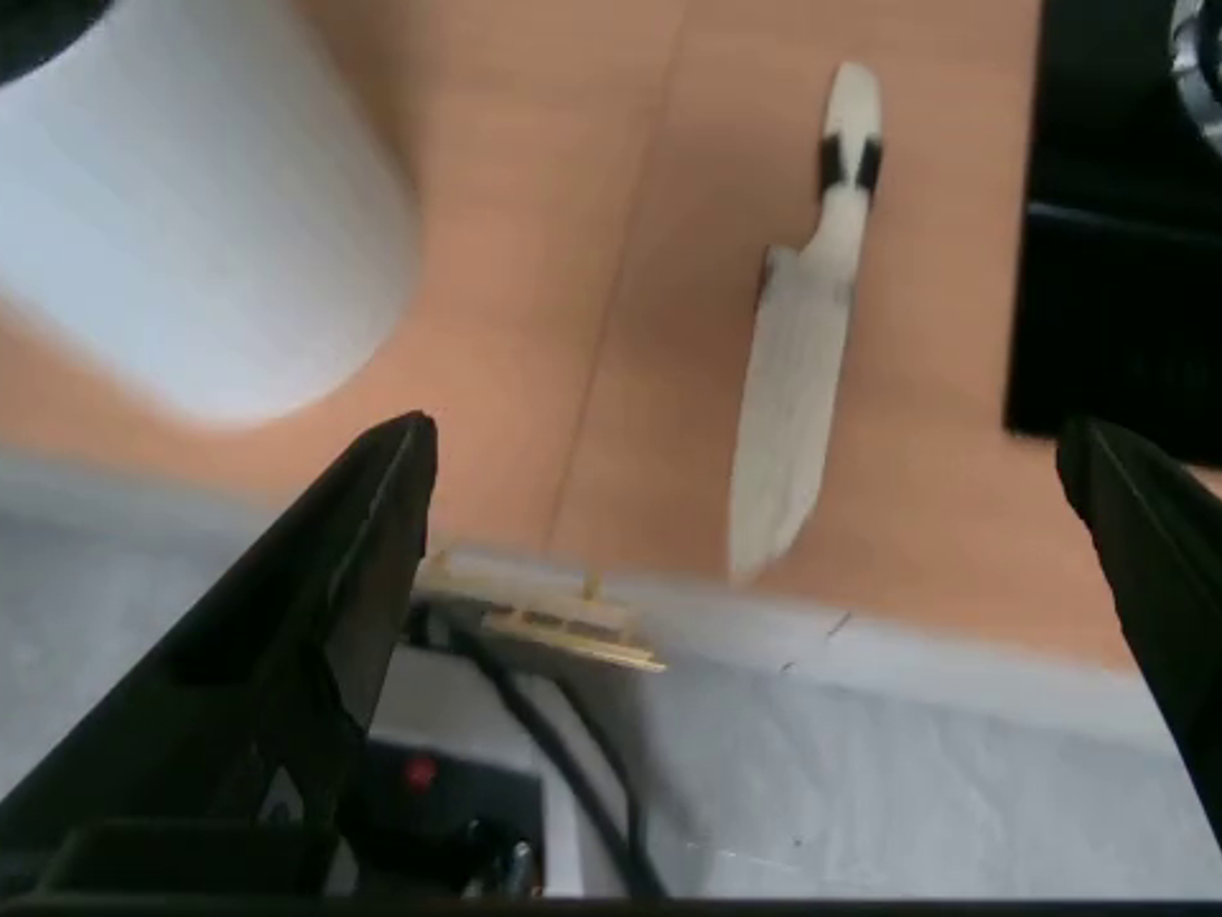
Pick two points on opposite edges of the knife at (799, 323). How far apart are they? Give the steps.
Real span ≈ 4.4 cm
Opposite edges: (757, 315), (847, 332)
Apparent span = sqrt((847 - 757)^2 + (332 - 315)^2) = 92 px
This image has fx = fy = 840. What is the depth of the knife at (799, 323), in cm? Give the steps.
Distance = focal length * real span / apparent span = 840 * 4.4 / 92 = 40.2 cm
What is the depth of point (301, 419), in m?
0.39
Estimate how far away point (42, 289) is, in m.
0.28
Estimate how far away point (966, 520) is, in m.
0.38
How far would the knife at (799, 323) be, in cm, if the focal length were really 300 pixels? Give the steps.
Distance = focal length * real span / apparent span = 300 * 4.4 / 92 = 14.3 cm
